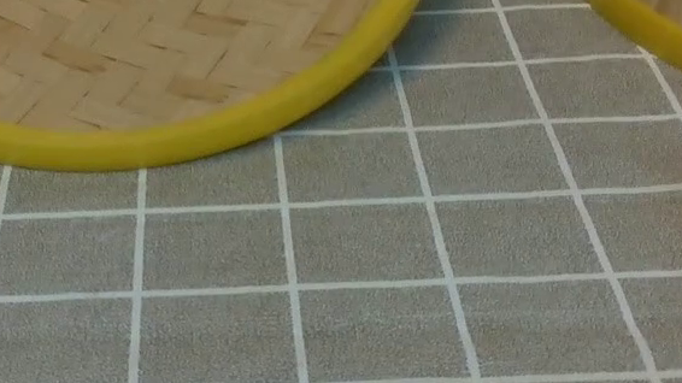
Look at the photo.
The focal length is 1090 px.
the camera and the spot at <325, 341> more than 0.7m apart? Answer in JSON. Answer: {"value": false}
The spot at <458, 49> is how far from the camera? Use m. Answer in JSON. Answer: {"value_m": 0.433}
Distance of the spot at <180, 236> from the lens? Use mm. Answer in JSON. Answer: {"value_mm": 341}
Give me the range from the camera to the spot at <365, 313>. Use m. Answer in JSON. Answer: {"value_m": 0.320}
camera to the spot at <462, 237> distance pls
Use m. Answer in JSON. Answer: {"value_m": 0.348}
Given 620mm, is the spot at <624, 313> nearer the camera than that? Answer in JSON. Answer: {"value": true}
